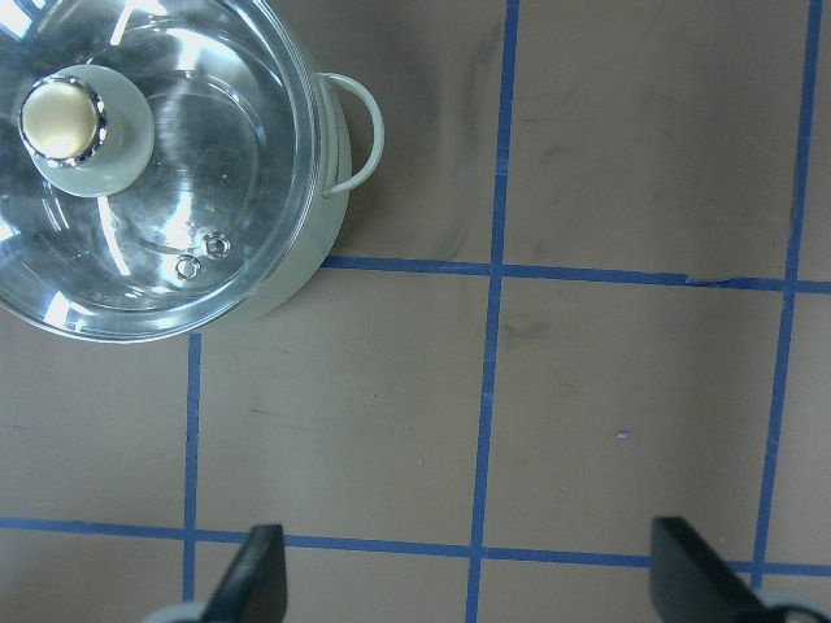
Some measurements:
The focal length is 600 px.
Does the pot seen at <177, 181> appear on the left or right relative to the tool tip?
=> Left.
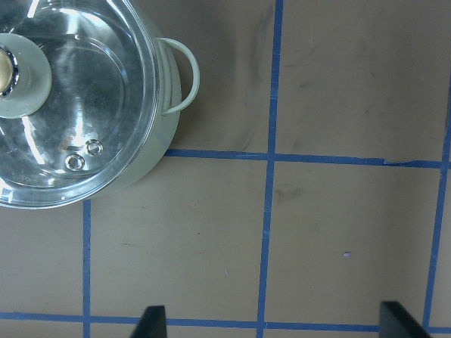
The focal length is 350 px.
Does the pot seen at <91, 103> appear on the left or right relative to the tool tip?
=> Left.
